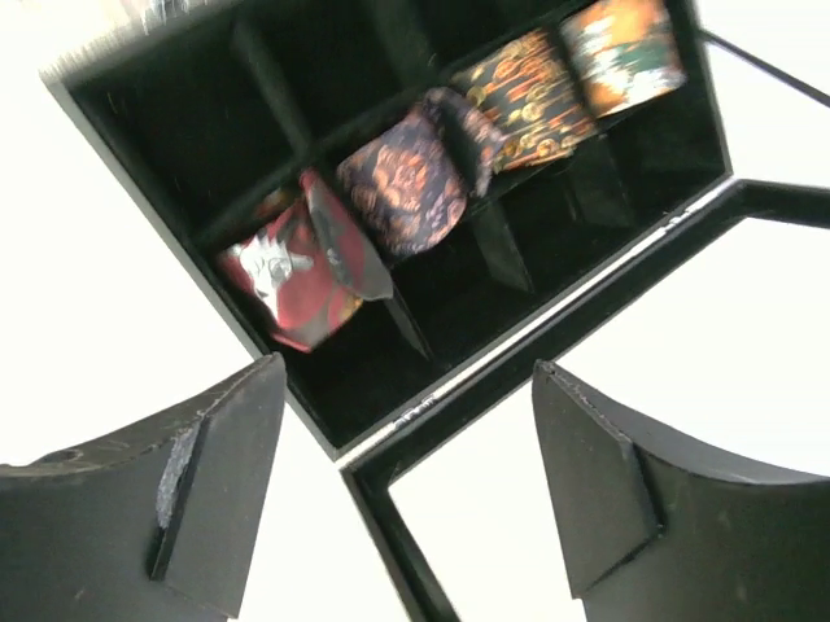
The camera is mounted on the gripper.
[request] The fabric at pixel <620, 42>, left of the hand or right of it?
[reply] Right.
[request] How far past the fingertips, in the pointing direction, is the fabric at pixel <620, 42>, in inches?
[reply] About 9.9 inches.
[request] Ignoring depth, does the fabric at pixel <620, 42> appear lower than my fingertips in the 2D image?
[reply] No.
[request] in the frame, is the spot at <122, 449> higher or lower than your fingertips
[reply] Lower.
